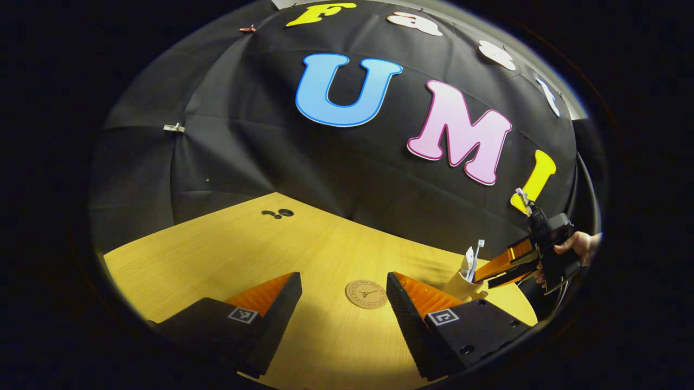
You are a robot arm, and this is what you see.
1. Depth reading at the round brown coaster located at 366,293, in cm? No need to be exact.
28 cm.
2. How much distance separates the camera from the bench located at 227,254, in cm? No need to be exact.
26 cm.
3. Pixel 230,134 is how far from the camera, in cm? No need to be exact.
50 cm.
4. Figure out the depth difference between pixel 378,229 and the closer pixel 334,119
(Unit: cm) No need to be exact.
16 cm.
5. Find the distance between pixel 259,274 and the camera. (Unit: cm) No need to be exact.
25 cm.
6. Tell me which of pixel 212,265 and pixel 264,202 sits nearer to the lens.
Pixel 212,265.
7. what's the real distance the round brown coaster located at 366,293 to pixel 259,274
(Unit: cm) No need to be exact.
20 cm.
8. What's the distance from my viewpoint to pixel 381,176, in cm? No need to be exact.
53 cm.
